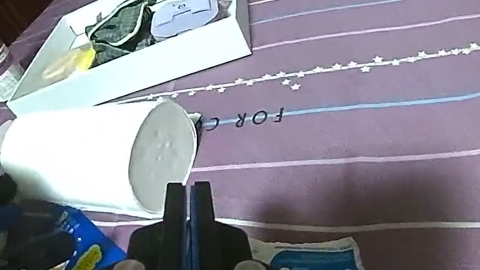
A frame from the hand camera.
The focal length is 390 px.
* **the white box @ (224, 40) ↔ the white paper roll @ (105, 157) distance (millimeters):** 153
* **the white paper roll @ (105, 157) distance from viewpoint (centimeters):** 22.1
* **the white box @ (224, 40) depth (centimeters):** 32.3
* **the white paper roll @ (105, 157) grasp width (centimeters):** 6.9
